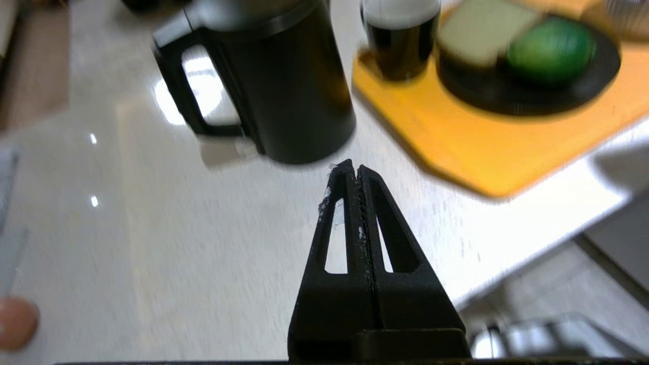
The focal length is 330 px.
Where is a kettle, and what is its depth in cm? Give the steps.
Pixel: (274, 81)
Opposite edges: (165, 82), (346, 82)
Size in pixels = 346 - 165 = 181 px
Physical size ≈ 18.9 cm
Depth = focal length * physical size / size in pixels = 330 * 18.9 / 181 = 34.5 cm
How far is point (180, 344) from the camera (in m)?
0.332
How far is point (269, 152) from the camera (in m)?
0.403
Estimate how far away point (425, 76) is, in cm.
46.7
